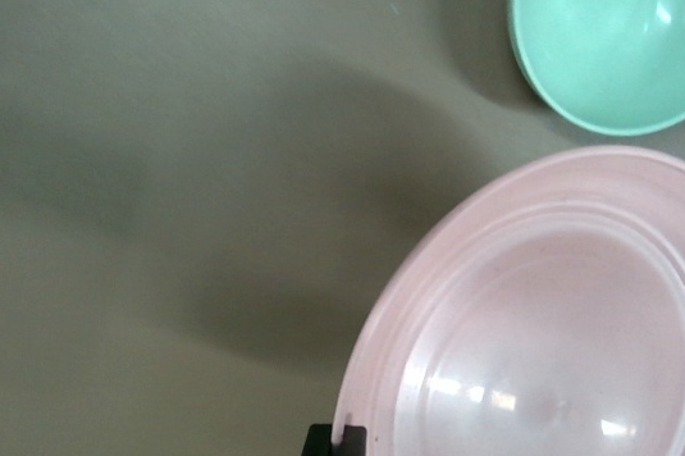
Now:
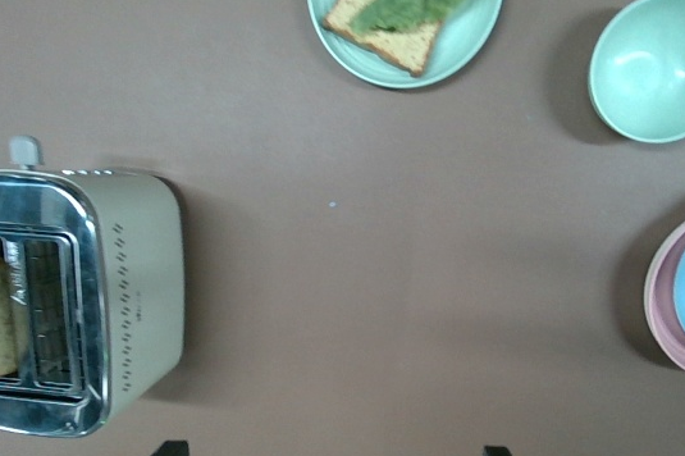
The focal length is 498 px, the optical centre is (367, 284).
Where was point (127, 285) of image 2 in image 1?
out of view
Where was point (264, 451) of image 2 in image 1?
out of view
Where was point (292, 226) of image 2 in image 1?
out of view
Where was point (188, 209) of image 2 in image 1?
out of view
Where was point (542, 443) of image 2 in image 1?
out of view
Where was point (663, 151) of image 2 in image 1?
[591, 149]
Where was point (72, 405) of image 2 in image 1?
out of view
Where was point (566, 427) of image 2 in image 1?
out of view
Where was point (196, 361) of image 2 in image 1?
out of view
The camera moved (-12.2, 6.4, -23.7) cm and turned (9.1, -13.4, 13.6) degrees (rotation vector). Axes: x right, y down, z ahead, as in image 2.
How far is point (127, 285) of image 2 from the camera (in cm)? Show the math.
In image 1: out of view, so can't triangulate
Estimated depth: about 47.1 cm
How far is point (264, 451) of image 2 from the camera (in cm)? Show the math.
In image 1: out of view, so can't triangulate
Estimated depth: about 65.3 cm
